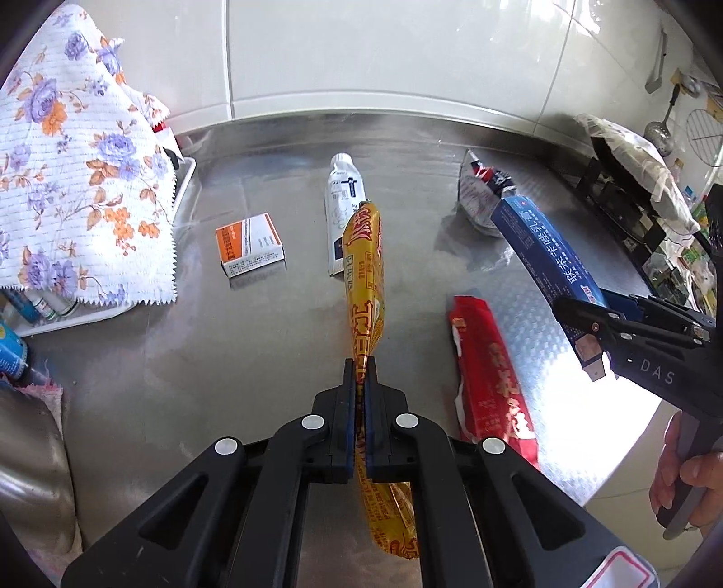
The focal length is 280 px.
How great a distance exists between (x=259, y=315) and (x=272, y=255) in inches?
2.00

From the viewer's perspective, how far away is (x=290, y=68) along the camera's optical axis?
0.271 meters

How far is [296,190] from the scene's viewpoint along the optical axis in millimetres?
288

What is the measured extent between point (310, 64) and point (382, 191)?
0.712 feet

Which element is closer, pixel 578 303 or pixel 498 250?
pixel 578 303

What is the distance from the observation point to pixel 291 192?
28.4cm

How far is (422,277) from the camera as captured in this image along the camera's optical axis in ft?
0.749

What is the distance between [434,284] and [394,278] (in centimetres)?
3.4

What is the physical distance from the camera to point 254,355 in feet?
0.571

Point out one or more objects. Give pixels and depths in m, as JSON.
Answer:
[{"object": "tray", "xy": [183, 190], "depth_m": 0.252}]

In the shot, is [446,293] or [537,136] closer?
[446,293]

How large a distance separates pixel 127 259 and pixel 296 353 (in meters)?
0.158

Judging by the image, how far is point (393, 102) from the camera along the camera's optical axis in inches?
13.87

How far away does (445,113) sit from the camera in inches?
15.03

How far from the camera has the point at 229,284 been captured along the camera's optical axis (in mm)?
205

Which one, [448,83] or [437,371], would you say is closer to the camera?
[437,371]

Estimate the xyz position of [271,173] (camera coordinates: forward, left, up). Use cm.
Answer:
(30.7, 10.9, 15.2)

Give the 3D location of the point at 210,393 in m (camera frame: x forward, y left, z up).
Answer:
(0.155, 0.098, -0.062)
